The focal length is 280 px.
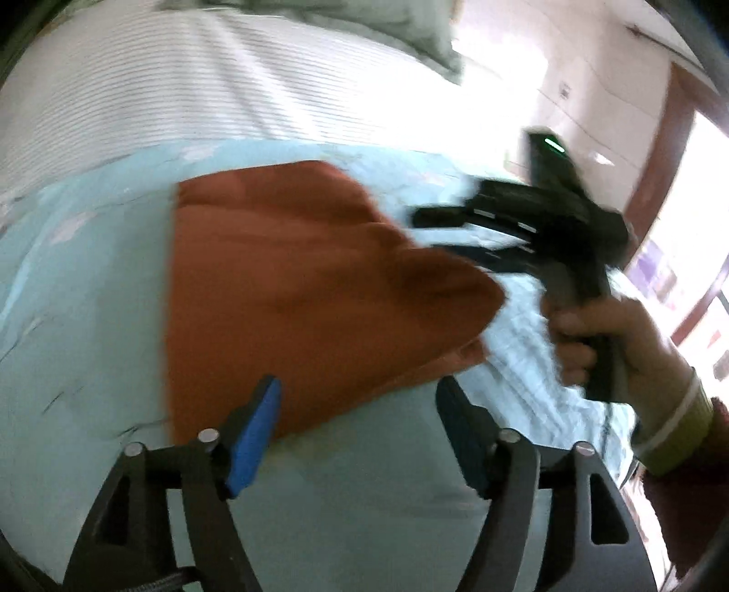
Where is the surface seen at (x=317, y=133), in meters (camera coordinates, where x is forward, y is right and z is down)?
(0.485, -0.084, -0.346)

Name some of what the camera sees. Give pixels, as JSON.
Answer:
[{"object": "light-blue floral bedsheet", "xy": [78, 319]}]

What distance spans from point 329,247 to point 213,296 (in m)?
0.12

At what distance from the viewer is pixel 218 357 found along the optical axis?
186 mm

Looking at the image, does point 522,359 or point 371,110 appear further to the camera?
point 371,110

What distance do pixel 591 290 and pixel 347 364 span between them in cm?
16.9

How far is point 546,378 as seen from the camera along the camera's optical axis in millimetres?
281

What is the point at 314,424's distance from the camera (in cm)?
18.6

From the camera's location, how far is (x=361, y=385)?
0.20 m

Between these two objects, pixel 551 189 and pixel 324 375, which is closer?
pixel 551 189

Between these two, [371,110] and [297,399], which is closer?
[297,399]

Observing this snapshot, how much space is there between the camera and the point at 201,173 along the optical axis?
13.65 inches

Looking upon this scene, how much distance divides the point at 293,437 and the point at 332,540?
7.8 cm

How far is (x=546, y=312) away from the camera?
0.13 meters

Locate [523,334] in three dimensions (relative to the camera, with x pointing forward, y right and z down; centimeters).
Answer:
(31.7, 21.1, 3.7)

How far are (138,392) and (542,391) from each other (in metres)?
0.40

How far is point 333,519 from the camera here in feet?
0.47

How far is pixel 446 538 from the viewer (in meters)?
0.14
